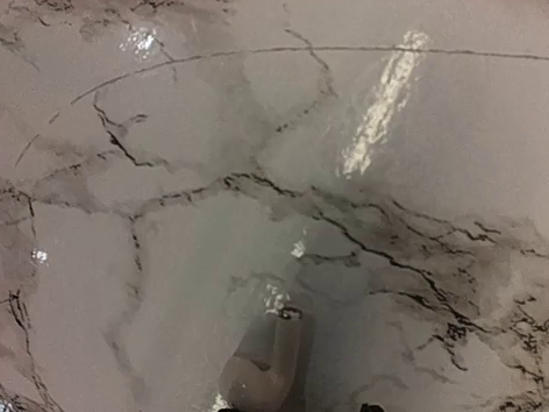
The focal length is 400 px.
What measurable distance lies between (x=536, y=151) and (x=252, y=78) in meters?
0.078

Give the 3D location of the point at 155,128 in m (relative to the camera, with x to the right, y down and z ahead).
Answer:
(-0.033, -0.021, 0.107)

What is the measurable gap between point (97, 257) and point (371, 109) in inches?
3.42

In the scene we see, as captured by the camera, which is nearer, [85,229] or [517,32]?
[517,32]

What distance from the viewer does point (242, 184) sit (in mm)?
102

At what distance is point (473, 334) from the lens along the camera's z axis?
9.2cm

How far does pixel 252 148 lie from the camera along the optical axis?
102mm

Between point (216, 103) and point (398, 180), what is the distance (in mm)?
51

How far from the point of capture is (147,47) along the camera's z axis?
10.8cm

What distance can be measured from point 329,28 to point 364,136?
3.1 cm

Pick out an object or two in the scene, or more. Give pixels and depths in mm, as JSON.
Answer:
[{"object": "earbud", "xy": [263, 370], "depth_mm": 100}]

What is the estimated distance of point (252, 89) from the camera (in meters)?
0.102

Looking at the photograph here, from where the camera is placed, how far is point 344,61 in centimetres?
9.8

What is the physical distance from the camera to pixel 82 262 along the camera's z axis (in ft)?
0.363

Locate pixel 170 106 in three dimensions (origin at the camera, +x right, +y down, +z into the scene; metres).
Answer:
(-0.029, -0.027, 0.106)

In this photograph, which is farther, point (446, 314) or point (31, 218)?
point (31, 218)

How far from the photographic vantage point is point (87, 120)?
0.111 m
